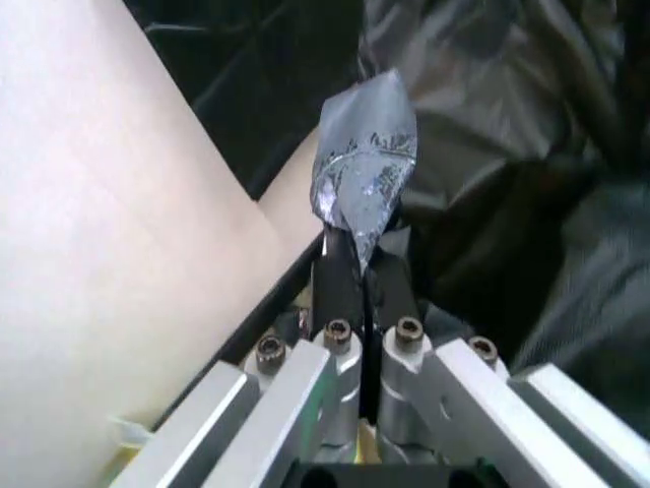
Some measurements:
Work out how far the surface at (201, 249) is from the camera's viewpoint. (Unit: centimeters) 43.4 cm
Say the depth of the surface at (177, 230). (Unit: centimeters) 40.3 cm
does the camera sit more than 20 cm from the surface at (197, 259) yes
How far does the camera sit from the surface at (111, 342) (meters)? 0.412 m
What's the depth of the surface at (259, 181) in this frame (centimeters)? 40.3 cm
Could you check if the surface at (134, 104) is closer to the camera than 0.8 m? yes
